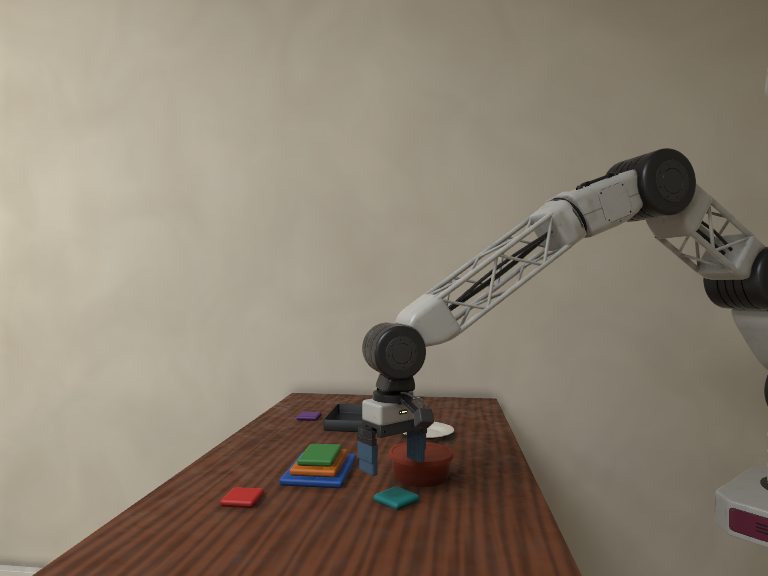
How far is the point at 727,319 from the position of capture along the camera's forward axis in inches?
63.28

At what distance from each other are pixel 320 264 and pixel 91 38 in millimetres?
1189

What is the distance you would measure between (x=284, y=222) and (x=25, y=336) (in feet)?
3.515

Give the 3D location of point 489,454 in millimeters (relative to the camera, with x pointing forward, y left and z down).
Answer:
(1123, -233, 368)

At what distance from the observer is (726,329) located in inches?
63.29

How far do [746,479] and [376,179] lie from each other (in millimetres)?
1339

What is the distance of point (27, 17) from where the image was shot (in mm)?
1883

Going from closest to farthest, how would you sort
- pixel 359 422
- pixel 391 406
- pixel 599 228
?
pixel 391 406 < pixel 599 228 < pixel 359 422

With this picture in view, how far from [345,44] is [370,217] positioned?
60.2 centimetres

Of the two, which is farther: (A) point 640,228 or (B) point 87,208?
(B) point 87,208

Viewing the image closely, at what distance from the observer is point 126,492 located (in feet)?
6.044

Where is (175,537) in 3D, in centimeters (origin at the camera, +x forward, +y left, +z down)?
(74.8, 30.7, 36.7)

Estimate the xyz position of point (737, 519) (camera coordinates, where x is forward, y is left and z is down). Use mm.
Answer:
(1122, -780, 511)

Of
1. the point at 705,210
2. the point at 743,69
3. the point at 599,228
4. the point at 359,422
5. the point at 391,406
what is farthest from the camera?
the point at 743,69

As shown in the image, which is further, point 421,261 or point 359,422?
point 421,261

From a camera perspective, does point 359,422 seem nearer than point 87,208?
Yes

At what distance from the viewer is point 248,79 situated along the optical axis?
1786 mm

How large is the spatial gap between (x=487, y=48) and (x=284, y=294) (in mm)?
1075

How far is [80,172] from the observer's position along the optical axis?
6.103 feet

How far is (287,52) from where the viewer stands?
5.807 ft

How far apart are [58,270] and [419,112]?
4.686 ft

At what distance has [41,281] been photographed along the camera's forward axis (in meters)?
1.879

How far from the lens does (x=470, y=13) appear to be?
5.569 ft
